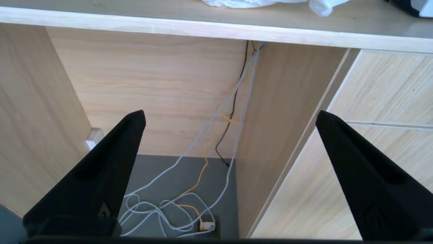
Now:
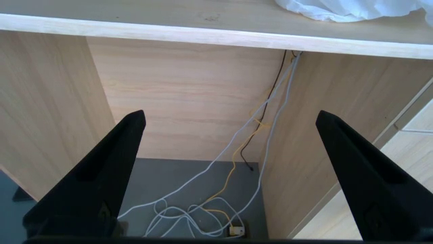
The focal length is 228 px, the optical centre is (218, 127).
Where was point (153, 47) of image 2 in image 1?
[116, 40]
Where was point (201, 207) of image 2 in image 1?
[174, 202]
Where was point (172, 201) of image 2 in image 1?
[144, 196]
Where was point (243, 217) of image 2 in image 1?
[215, 213]
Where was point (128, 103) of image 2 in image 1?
[98, 98]
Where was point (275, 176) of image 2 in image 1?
[244, 172]
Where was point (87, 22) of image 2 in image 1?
out of view
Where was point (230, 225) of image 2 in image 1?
[200, 220]
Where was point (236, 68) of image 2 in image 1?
[201, 63]
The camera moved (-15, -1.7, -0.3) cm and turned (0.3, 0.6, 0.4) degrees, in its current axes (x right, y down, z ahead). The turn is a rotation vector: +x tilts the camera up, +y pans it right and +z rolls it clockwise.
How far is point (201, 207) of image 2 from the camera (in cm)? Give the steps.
Same point in image 1: (174, 202)
Lens distortion: small
Without the rotation = (174, 202) rotated by (-0.3, -0.6, -0.4) degrees = (172, 204)
Disparity in x = 172 - 201 = -29 px
Pixels from centre = 172 - 218 = -46 px
Depth = (focal length · move right - pixels from centre · move ahead) / disparity = (228 · (-15) - (-46) · (-0.3)) / (-29) = (-3420 - 13.8) / (-29) = -3433.8 / (-29) = 118.4 cm
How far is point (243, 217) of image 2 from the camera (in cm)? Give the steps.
Same point in image 1: (215, 213)
Lens distortion: small
Without the rotation = (215, 213) rotated by (-0.3, -0.6, -0.4) degrees = (213, 214)
Disparity in x = 213 - 243 = -30 px
Pixels from centre = 213 - 218 = -5 px
Depth = (focal length · move right - pixels from centre · move ahead) / disparity = (228 · (-15) - (-5) · (-0.3)) / (-30) = (-3420 - 1.5) / (-30) = -3421.5 / (-30) = 114.0 cm
